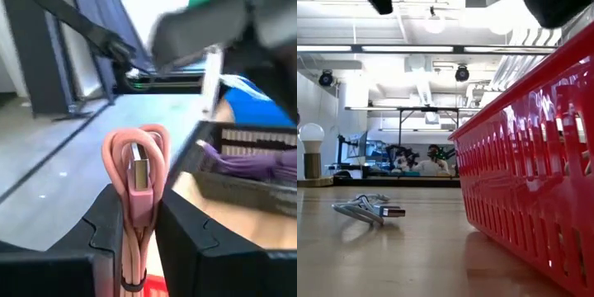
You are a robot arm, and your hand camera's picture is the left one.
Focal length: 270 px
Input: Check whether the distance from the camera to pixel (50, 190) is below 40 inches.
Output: nope
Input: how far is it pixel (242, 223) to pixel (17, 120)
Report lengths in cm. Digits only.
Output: 305.2
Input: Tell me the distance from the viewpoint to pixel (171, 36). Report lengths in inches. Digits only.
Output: 4.1
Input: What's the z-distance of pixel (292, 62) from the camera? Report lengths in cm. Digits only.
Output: 12.5
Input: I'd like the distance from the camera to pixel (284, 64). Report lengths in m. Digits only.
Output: 0.132
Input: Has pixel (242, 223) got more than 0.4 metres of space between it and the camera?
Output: nope
